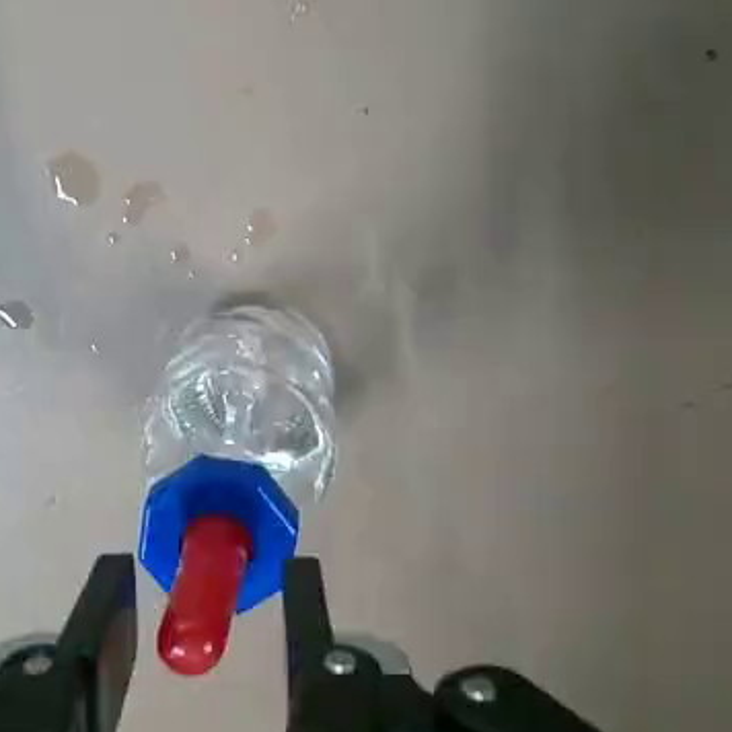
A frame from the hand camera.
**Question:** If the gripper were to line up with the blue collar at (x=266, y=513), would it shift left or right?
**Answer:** right

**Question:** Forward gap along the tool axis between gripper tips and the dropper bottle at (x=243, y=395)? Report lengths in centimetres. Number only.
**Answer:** 5.9

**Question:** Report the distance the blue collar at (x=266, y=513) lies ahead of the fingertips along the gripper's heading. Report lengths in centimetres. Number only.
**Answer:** 1.9

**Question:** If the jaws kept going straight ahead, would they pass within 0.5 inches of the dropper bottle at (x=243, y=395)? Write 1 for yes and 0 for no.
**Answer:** 0

